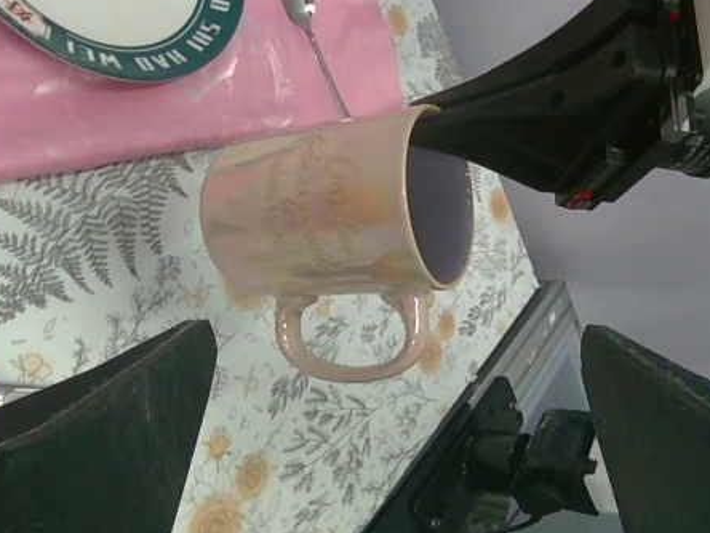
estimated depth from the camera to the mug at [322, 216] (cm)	27.8
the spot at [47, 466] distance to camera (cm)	8.4
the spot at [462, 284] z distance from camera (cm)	66.0
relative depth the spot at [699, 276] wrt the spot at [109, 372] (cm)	59.2
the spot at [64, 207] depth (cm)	38.1
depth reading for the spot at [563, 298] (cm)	81.5
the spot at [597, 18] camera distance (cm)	24.5
